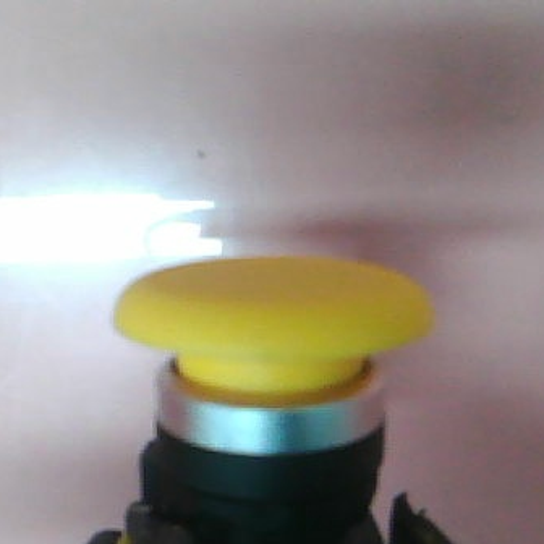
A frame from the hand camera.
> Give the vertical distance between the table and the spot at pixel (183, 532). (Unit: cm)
6.7 cm
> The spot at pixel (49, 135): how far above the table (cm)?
0.0 cm
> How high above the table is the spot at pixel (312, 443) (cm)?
7.4 cm
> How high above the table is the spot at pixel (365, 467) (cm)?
6.9 cm
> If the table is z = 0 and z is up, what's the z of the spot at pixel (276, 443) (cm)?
7.4 cm
